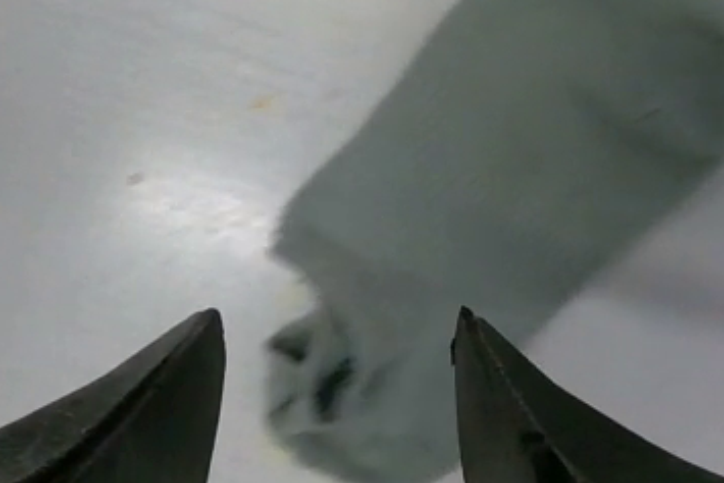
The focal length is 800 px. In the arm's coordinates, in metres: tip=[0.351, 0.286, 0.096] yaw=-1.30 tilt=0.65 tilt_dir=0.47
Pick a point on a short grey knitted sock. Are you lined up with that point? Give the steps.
Short grey knitted sock: pixel (582, 90)
Where the gripper would land, going straight down: (392, 230)
Gap right in the picture ≈ 0.050 m
Gap up in the picture ≈ 0.040 m
Picture right, in the arm's axes = (cos(yaw), sin(yaw)) = (cos(-1.30), sin(-1.30)) = (0.267, -0.964)
Picture up, in the arm's axes = (-sin(yaw), cos(yaw)) = (0.964, 0.267)
Move = gap right × picture right + gap up × picture up = 0.050 × (0.267, -0.964) + 0.040 × (0.964, 0.267) = (0.052, -0.038) m
New position = tip + move = (0.351, 0.286) + (0.052, -0.038) = (0.403, 0.248) m
Distance to move = √(0.052² + (-0.038)²) = 0.064 m
Lined up (within 0.02 m)? 0.064 ≥ 0.02, so no
